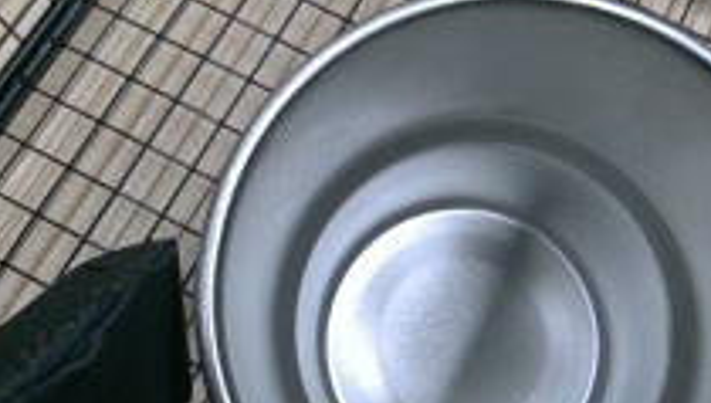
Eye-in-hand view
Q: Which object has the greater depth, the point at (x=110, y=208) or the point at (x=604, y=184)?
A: The point at (x=110, y=208).
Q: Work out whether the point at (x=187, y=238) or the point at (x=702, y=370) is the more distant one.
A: The point at (x=187, y=238).
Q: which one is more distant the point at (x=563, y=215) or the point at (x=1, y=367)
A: The point at (x=563, y=215).
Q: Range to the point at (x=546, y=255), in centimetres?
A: Around 11.2 cm.
